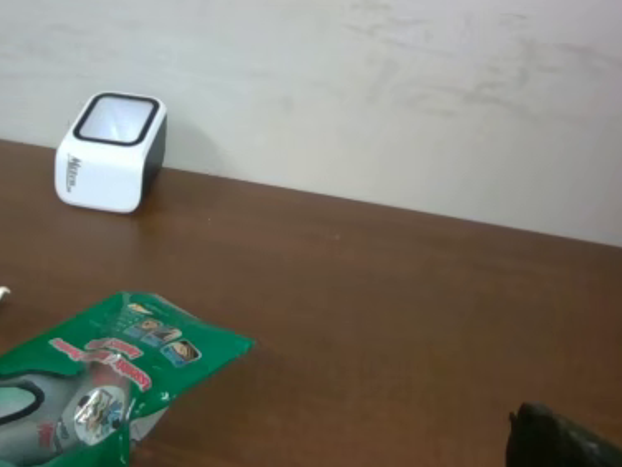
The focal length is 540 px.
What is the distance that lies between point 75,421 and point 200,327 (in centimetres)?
8.7

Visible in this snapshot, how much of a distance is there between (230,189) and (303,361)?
29.0 cm

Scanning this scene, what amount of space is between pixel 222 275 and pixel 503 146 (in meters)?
0.335

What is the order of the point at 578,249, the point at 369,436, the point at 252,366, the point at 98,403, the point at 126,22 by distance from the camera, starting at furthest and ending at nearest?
the point at 578,249 > the point at 126,22 > the point at 252,366 > the point at 369,436 > the point at 98,403

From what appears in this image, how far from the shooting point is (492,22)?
1.779ft

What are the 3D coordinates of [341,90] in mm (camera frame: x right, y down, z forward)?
(30, -153, 586)

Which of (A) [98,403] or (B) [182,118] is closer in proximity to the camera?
(A) [98,403]

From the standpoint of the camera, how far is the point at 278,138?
618mm

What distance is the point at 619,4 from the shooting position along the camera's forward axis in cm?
52.7

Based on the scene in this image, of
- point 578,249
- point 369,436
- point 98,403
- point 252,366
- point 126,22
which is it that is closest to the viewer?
point 98,403

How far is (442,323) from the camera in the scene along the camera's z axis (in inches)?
17.86

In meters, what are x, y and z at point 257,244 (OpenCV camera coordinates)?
(-0.053, 0.010, 0.518)

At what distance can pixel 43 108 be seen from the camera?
2.057ft

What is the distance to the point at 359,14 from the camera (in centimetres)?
54.9

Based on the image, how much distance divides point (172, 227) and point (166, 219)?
2.0 centimetres

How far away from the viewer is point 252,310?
42.2 centimetres

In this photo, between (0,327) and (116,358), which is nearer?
(116,358)

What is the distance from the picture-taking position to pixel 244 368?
0.363m

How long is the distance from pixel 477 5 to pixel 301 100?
0.624ft

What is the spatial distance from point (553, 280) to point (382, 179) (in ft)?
0.653

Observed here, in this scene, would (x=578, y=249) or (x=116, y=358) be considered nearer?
(x=116, y=358)

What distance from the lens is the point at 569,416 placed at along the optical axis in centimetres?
38.4

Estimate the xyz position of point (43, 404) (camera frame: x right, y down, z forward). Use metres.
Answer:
(-0.148, 0.095, 0.279)
